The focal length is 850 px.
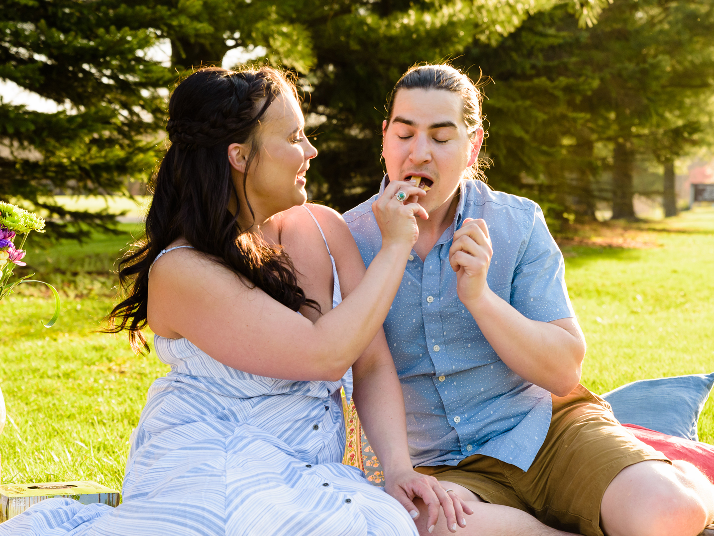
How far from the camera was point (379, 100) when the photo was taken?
1295cm

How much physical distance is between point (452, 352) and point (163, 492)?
1.02 meters

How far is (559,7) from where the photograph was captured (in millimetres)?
14652

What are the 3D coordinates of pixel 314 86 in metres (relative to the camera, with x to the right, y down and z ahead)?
(-0.68, -2.92, 13.71)

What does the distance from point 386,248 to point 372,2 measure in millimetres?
11421

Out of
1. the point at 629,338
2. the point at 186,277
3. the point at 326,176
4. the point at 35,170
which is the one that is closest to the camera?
the point at 186,277

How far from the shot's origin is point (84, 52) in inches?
343

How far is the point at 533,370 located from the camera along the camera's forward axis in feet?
8.11

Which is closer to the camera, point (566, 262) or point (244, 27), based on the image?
point (244, 27)

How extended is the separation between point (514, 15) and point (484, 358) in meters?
9.37

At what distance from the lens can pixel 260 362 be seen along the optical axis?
221 centimetres

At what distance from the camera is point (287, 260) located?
2412mm

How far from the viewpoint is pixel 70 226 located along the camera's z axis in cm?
1019

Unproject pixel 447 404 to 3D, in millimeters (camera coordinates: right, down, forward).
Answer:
(282, 425, 2666)

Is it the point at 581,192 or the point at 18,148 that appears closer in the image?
the point at 18,148

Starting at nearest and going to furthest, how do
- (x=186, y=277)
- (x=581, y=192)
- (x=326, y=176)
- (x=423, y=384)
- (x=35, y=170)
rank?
(x=186, y=277)
(x=423, y=384)
(x=35, y=170)
(x=326, y=176)
(x=581, y=192)

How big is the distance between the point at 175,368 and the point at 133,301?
0.77 ft

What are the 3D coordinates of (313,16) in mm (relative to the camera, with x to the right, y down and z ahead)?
(-605, -3456, 11740)

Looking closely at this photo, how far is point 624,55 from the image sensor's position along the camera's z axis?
16787mm

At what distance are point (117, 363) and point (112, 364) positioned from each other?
0.06 metres

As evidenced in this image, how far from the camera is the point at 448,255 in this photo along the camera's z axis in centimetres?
253

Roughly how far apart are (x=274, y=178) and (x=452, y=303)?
710 millimetres

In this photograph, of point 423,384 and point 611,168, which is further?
point 611,168
